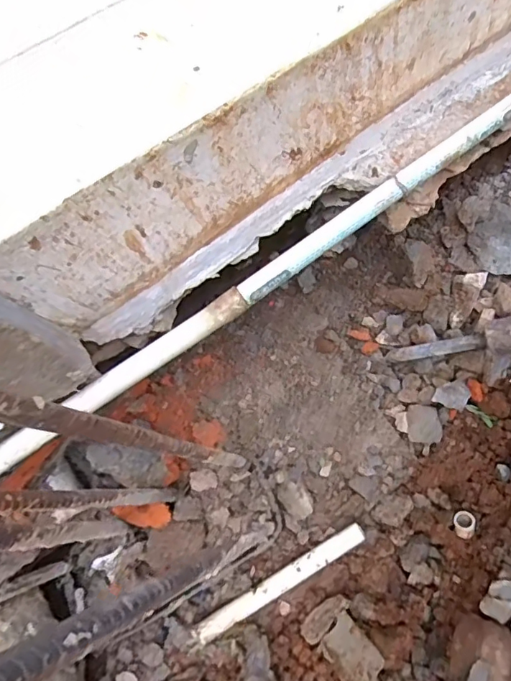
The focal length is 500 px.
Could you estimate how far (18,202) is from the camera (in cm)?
34.8

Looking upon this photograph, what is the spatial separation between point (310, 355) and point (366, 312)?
0.323 feet

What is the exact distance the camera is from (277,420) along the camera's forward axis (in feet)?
2.210

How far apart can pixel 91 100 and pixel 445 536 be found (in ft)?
1.855

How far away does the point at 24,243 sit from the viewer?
354 millimetres

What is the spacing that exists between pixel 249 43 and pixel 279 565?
1.835 feet

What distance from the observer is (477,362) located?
0.611 meters

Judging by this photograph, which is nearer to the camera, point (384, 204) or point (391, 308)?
point (384, 204)

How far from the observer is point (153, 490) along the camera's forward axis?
57.8 cm

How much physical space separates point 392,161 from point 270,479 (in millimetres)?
407

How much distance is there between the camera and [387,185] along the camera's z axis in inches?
17.71

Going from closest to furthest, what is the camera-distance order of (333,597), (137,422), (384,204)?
(384,204), (333,597), (137,422)

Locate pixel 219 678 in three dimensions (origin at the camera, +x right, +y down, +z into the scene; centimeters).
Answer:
(-2.8, 35.2, 60.5)

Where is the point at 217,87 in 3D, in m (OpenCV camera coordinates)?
(-0.026, -0.186, 0.347)

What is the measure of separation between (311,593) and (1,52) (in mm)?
614

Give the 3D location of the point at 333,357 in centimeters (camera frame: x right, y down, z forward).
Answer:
(11.3, 1.8, 68.3)

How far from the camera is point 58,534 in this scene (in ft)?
1.274

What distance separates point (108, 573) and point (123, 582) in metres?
0.020

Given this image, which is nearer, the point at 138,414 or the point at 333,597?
the point at 333,597

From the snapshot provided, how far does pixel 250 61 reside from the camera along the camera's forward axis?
1.123 feet

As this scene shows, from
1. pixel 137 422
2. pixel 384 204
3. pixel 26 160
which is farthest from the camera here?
pixel 137 422

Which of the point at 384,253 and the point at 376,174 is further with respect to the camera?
the point at 384,253

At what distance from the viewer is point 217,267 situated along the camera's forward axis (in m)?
0.491
